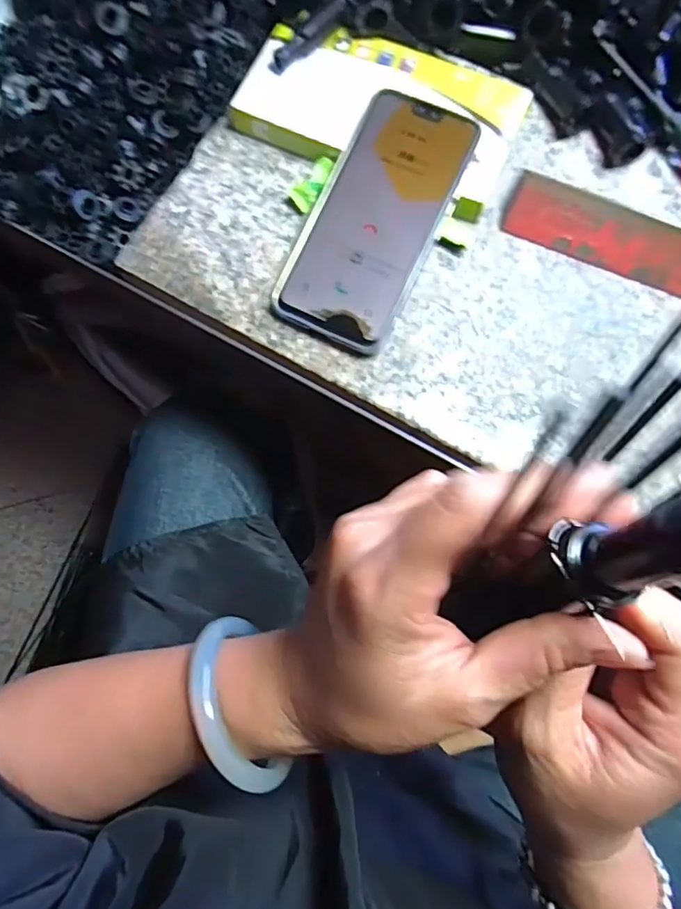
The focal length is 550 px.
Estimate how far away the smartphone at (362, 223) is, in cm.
33.8
